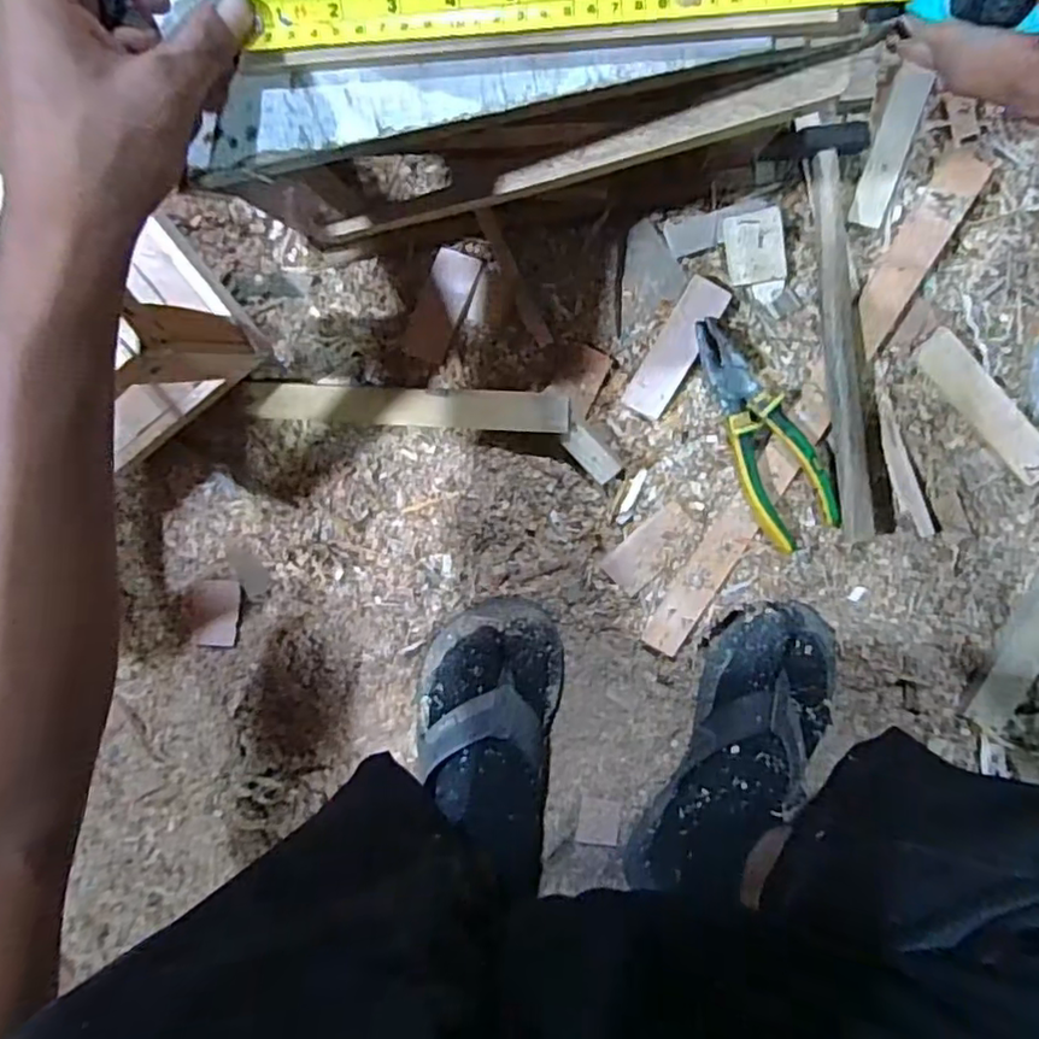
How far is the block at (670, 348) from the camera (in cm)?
50.1
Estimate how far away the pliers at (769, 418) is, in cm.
49.7
